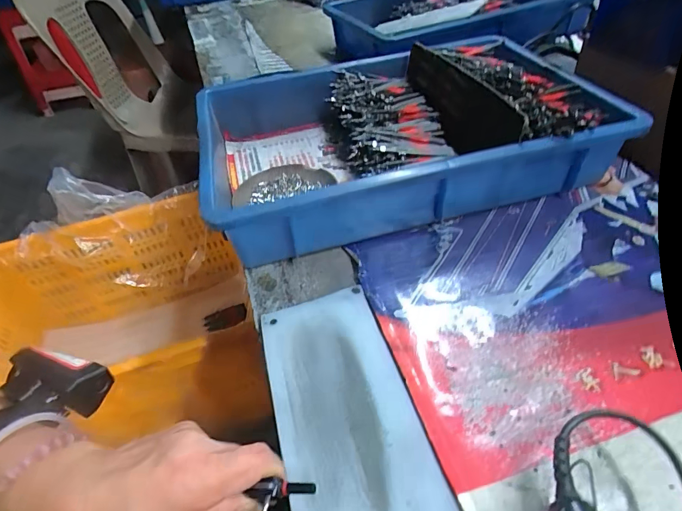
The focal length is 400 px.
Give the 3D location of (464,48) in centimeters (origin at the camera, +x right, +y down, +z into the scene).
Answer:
(17.5, -29.5, 56.9)

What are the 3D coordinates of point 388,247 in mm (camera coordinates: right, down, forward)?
(48, -8, 403)

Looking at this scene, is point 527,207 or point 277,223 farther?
point 527,207

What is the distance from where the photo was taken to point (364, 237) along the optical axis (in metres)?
0.40

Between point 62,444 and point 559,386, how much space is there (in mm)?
331

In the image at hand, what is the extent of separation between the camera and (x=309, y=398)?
28.8 cm

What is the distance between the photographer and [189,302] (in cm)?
87.0

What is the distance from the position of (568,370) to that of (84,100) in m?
2.80

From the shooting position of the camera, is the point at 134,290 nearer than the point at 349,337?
No

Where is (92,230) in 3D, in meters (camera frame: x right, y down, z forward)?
(-0.444, -0.044, 0.713)

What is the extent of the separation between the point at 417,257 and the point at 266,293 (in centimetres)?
14.8

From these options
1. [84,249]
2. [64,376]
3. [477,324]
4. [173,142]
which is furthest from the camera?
[173,142]

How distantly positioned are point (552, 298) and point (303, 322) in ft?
0.71

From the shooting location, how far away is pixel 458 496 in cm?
24.1

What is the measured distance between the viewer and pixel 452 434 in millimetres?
269

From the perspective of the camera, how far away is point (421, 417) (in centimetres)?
27.7

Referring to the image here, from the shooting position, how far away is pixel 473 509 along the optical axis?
23.7cm

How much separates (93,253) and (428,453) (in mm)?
699

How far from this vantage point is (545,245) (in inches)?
15.31

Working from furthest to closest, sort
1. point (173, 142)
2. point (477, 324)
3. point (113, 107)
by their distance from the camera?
point (113, 107) → point (173, 142) → point (477, 324)

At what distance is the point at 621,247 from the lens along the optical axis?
15.04 inches

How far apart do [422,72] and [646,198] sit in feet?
1.04

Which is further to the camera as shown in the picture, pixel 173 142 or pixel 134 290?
pixel 173 142
